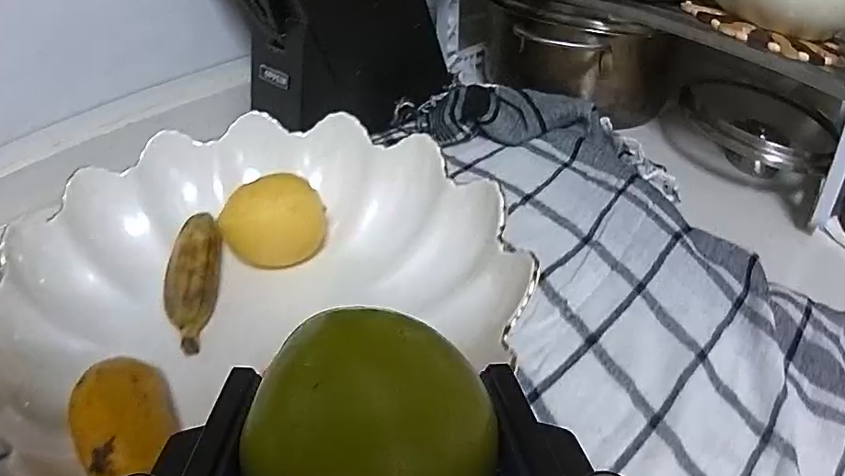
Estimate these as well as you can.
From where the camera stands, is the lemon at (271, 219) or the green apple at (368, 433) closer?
green apple
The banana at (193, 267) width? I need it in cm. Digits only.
3.2
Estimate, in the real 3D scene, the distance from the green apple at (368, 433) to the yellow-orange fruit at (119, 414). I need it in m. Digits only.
0.169
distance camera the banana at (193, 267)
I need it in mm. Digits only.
310
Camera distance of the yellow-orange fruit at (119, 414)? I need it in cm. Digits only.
21.1
